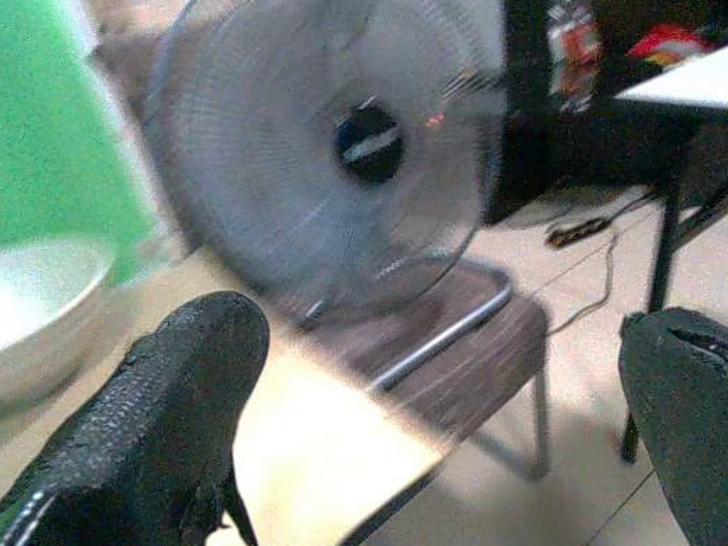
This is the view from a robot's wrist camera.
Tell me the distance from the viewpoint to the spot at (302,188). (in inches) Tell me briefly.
The camera is separated from the spot at (302,188) by 24.2 in.
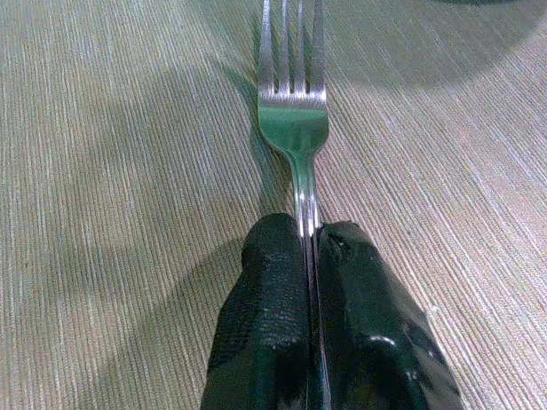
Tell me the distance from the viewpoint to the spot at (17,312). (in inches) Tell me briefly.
The camera is separated from the spot at (17,312) by 4.2 in.
